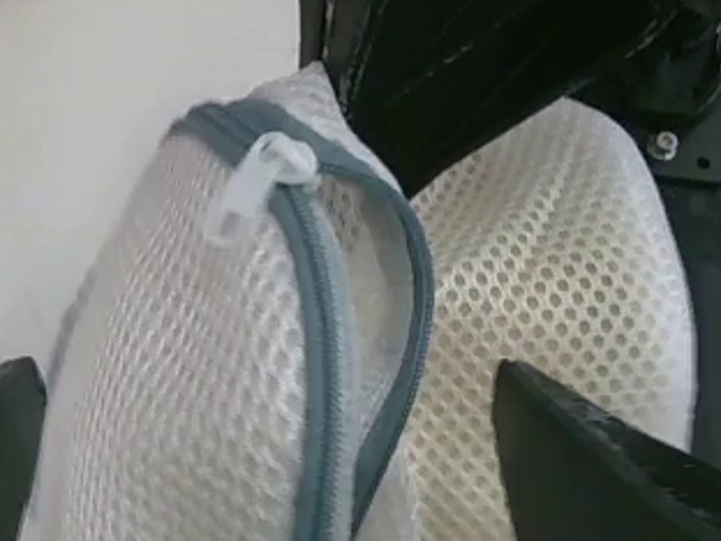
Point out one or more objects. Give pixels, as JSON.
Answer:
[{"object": "laundry bag", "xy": [223, 472]}]

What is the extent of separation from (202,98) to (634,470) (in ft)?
1.16

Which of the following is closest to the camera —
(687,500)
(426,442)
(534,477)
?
(687,500)

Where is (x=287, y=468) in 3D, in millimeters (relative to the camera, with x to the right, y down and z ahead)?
(-12, 31, 142)

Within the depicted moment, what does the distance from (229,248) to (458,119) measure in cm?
5.8

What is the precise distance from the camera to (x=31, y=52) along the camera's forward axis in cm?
41.7

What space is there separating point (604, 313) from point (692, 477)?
97 millimetres

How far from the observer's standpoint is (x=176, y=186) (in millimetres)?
169

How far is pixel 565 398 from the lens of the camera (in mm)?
127

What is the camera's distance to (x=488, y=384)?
19.1cm

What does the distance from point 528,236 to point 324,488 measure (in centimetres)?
8.2

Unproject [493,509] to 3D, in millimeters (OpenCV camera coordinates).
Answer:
(27, 49, 188)

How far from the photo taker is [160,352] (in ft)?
0.51

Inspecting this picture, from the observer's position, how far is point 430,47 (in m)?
0.17

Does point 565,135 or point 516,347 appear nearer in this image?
point 516,347

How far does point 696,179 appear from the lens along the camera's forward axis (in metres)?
0.44

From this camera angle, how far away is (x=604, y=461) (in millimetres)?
104

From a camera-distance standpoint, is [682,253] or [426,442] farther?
[682,253]
